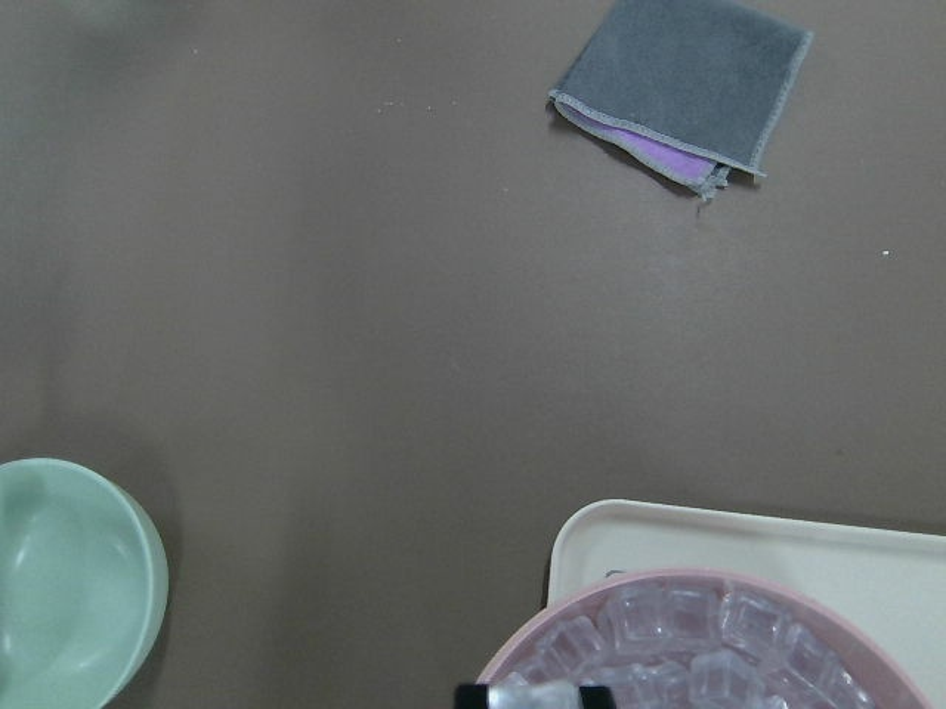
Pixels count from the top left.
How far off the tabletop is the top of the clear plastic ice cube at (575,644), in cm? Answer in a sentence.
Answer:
Measured up from the tabletop, the highest point of the clear plastic ice cube at (575,644) is at 8.0 centimetres.
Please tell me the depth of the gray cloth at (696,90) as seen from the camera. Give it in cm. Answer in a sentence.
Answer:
The distance from the camera to the gray cloth at (696,90) is 42.4 centimetres.
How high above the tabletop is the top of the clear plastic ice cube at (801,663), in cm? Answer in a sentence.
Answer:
The top of the clear plastic ice cube at (801,663) is 8.2 centimetres above the tabletop.
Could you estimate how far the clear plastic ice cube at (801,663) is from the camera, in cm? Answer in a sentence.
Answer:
The distance from the camera to the clear plastic ice cube at (801,663) is 27.7 centimetres.
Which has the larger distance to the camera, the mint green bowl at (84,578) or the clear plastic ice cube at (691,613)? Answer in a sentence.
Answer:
Of the mint green bowl at (84,578) and the clear plastic ice cube at (691,613), the camera is farther from the mint green bowl.
